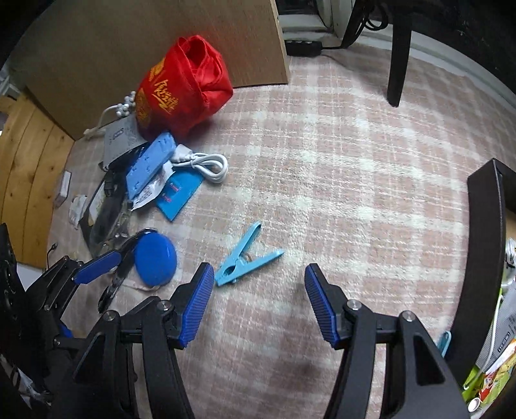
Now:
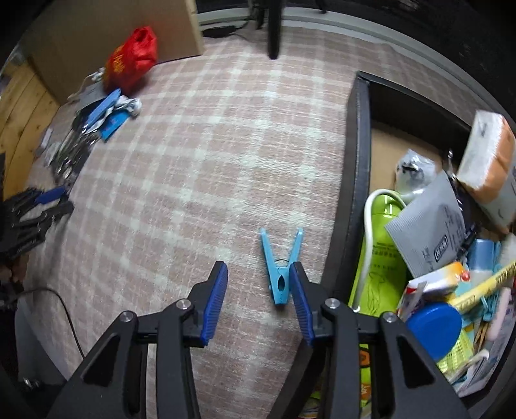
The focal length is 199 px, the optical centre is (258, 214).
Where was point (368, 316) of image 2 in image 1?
on the gripper
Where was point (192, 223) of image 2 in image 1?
hidden
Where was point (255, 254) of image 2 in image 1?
hidden
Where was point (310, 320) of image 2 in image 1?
on the gripper
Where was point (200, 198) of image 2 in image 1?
hidden
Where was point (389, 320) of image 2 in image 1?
on the gripper
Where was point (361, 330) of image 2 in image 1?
on the gripper
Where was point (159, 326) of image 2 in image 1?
on the gripper
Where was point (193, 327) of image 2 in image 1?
on the gripper
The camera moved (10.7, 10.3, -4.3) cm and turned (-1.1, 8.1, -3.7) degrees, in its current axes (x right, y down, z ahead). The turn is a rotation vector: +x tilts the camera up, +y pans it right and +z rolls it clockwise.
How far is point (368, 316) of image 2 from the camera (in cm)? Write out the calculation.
Match in image 1: it moves with the camera, so can't triangulate
Estimated depth: about 7.1 cm
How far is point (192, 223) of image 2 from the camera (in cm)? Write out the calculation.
Match in image 1: hidden, so can't triangulate
Estimated depth: about 17.1 cm
